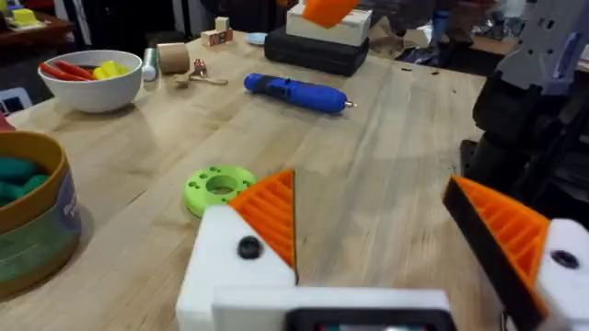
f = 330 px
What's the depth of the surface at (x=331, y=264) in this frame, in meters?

The surface at (x=331, y=264) sits about 0.349 m away.

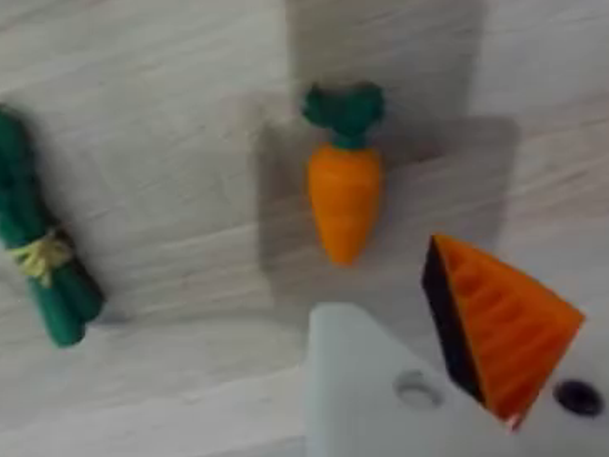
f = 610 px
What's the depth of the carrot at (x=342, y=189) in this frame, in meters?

The carrot at (x=342, y=189) sits about 0.234 m away.

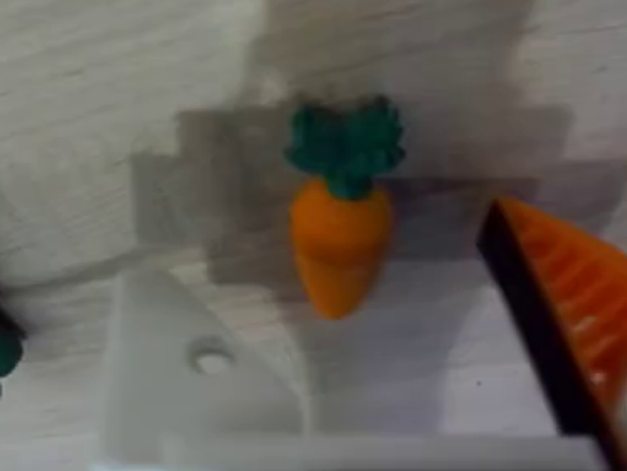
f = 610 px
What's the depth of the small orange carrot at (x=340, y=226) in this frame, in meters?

The small orange carrot at (x=340, y=226) sits about 0.169 m away.

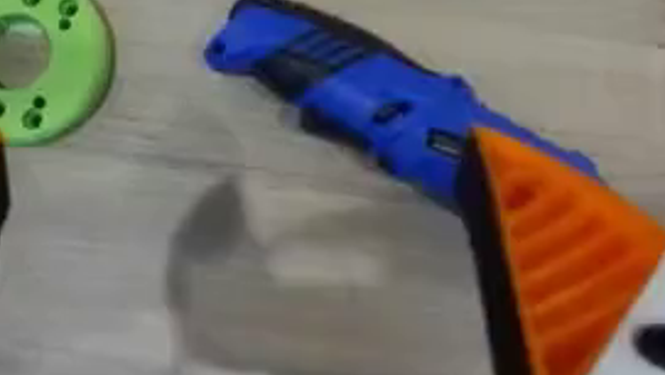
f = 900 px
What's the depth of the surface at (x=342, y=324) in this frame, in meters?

The surface at (x=342, y=324) sits about 0.438 m away.

